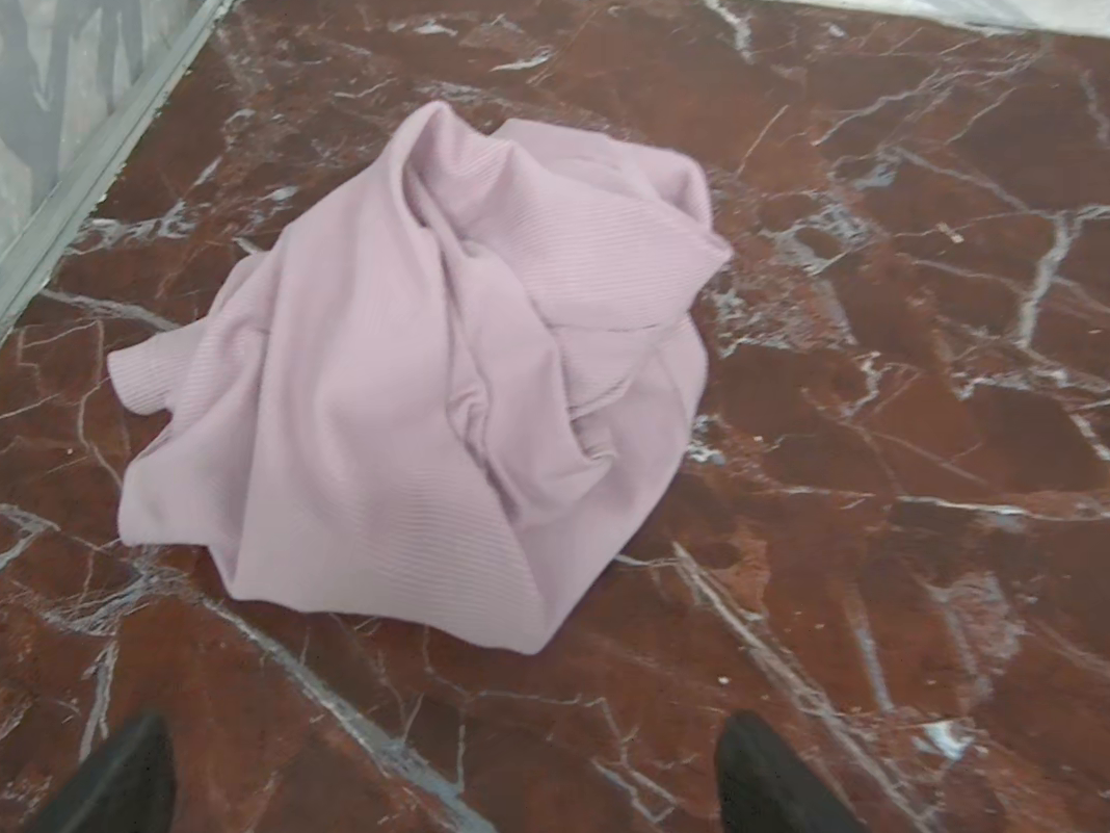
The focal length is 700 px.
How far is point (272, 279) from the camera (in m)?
0.24
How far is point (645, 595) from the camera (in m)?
0.24
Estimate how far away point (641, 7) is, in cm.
40.9
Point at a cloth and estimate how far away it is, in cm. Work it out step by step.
Position in the image: (431, 382)
Edge pixels: (359, 612), (455, 114)
Size in the image = √((455 − 359)² + (612 − 114)²) = 507 px
True size ≈ 15.4 cm
Distance from the camera = focal length × true size / size in the image = 700 × 15.4 / 507 = 21.3 cm
